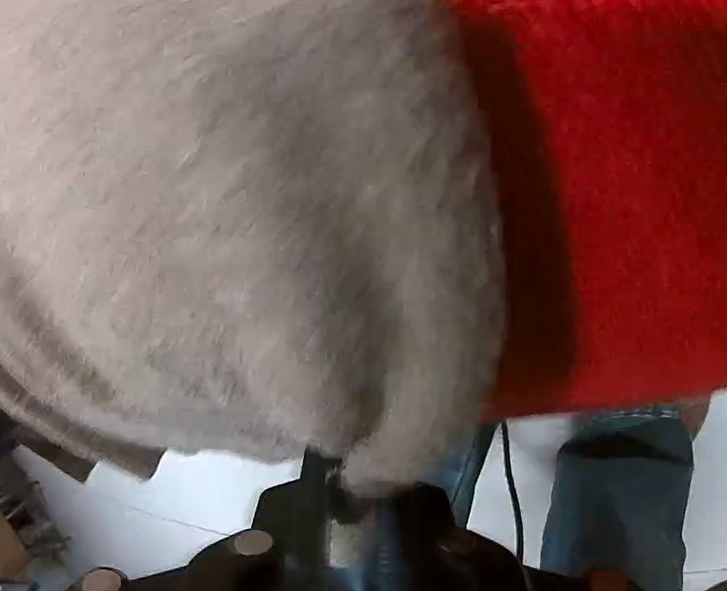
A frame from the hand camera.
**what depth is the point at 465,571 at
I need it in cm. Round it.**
7

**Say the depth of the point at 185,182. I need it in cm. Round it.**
7

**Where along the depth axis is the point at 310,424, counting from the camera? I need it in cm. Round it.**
8

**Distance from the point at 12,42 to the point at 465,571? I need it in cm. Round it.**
13

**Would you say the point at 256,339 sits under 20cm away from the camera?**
yes

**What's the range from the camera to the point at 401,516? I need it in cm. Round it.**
9

